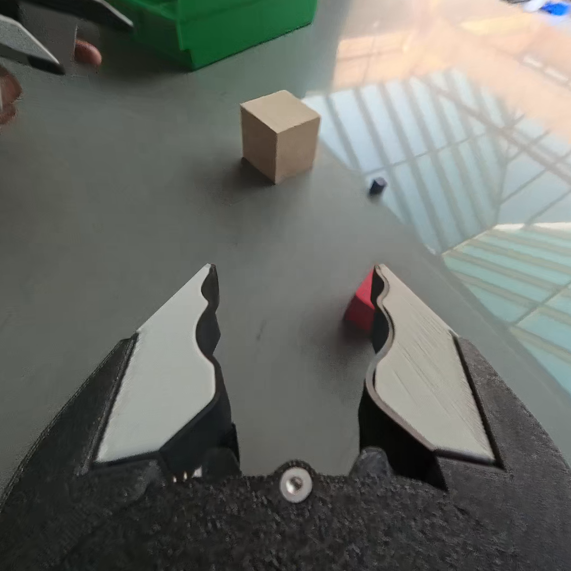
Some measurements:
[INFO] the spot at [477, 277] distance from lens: 0.24 meters
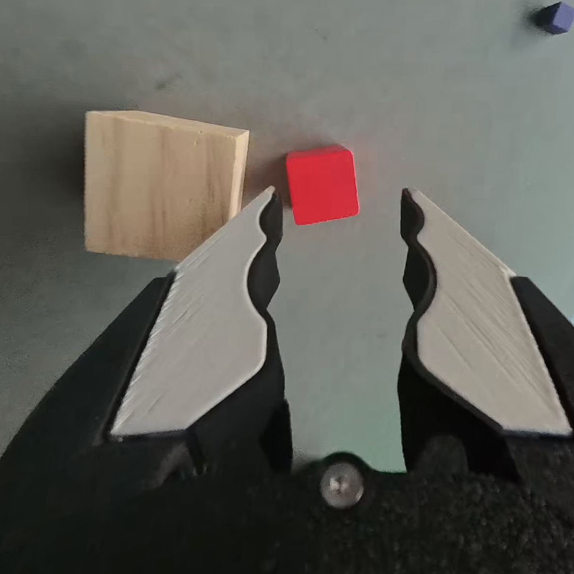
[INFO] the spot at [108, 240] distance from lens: 0.16 meters
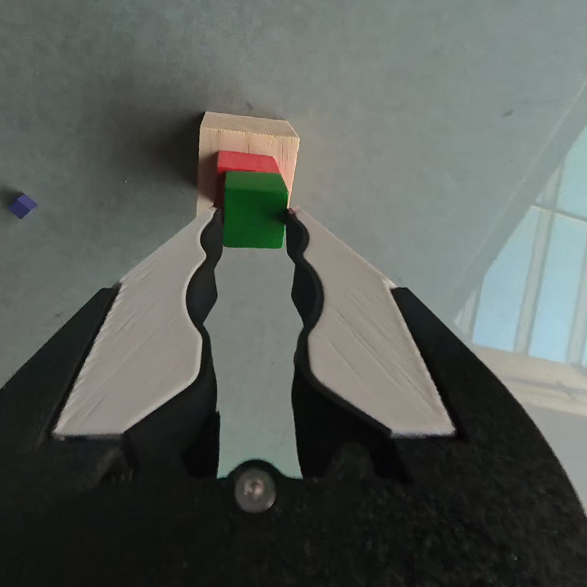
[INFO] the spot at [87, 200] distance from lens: 0.23 meters
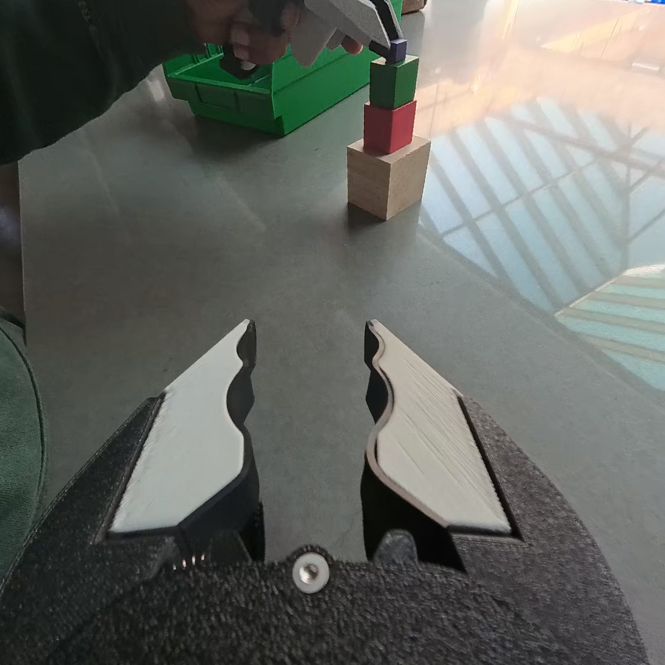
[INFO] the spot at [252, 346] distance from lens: 0.12 meters
